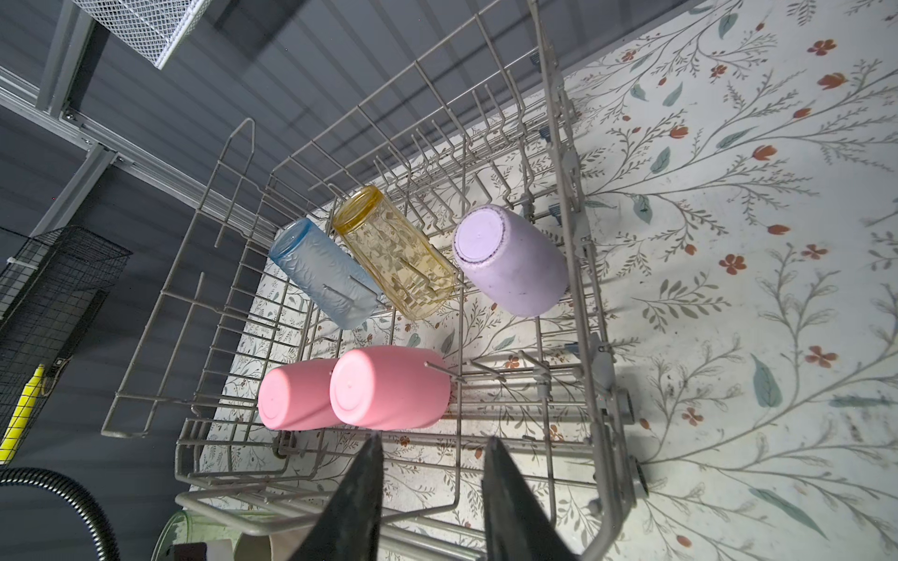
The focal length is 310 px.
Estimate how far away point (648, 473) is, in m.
0.246
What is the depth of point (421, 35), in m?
0.474
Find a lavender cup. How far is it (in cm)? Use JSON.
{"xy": [510, 260], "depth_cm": 23.7}
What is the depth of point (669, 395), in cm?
25.6
